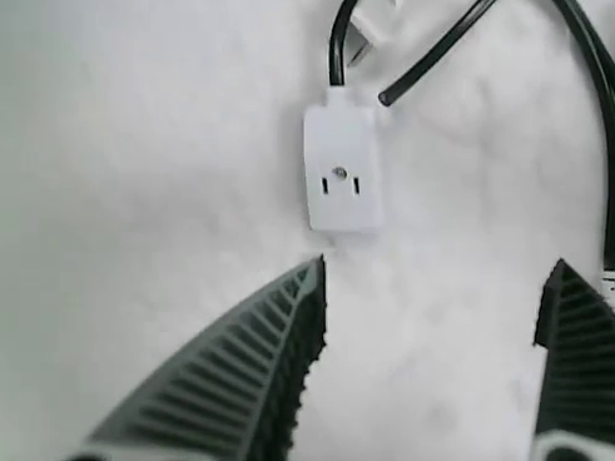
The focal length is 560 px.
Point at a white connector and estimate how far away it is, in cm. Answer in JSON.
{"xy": [341, 143], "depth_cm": 21.6}
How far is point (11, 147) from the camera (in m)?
0.256
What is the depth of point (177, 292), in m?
0.257
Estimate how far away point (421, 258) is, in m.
0.237
